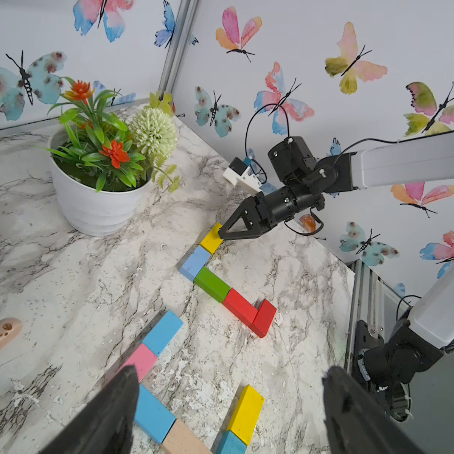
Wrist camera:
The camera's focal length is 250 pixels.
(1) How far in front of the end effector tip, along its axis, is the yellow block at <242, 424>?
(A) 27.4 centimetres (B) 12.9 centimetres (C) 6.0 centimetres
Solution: B
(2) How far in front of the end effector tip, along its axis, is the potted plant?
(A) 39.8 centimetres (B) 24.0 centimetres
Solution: B
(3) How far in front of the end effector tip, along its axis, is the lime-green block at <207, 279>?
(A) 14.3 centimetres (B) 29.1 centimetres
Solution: B
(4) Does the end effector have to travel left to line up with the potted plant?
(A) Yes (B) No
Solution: A
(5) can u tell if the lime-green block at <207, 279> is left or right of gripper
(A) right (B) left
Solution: B
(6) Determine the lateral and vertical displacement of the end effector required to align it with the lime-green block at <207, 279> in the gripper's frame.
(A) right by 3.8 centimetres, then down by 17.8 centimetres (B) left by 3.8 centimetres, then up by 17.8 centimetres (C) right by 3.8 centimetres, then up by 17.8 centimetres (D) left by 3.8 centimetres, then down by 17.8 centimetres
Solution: D
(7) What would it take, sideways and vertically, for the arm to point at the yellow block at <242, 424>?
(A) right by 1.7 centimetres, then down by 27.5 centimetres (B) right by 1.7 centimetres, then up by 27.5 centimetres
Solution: A
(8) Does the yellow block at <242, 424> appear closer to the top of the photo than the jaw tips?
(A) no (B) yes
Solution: A
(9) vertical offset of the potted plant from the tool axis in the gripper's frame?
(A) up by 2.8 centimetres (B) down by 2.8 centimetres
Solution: A
